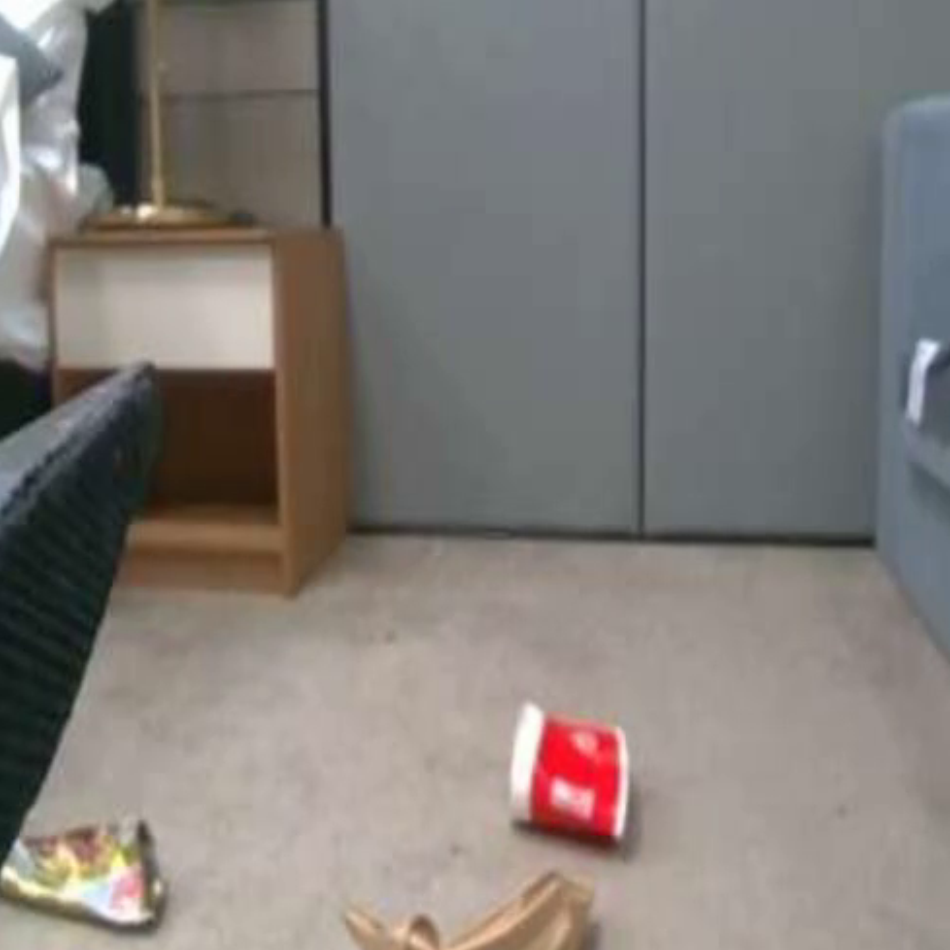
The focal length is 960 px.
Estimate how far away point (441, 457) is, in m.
1.730
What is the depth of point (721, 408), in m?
1.639
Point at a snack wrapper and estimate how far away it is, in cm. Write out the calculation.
Location: (82, 875)
Edge pixels: (72, 829), (87, 921)
Size in pixels = √((87 − 72)² + (921 − 829)²) = 93 px
True size ≈ 8.0 cm
Depth = focal length × true size ÷ size in pixels = 960 × 8.0 ÷ 93 = 82.6 cm
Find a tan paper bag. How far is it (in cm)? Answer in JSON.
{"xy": [476, 941], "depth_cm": 64.7}
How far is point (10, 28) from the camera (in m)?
1.482
